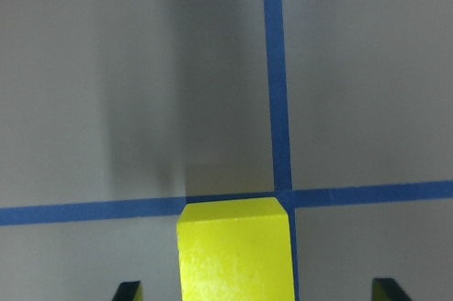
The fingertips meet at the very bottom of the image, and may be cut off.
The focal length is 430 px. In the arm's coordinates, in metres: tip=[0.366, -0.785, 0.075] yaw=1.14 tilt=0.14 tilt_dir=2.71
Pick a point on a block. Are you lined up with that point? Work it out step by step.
Block: at (234, 242)
Going straight down, the gripper lands at: (251, 274)
Offset right in the picture ≈ -0.006 m
Offset up in the picture ≈ 0.014 m
Picture right, in the arm's axes = (cos(yaw), sin(yaw)) = (cos(1.14), sin(1.14)) = (0.418, 0.909)
Picture up, in the arm's axes = (-sin(yaw), cos(yaw)) = (-0.909, 0.418)
Move = offset right × picture right + offset up × picture up = -0.006 × (0.418, 0.909) + 0.014 × (-0.909, 0.418) = (-0.015, 0.000) m
Goal = tip + move = (0.366, -0.785) + (-0.015, 0.000) = (0.351, -0.785) m
Length of the move = √((-0.015)² + 0.000²) = 0.015 m
Lined up (within 0.02 m)? 0.015 < 0.02, so yes
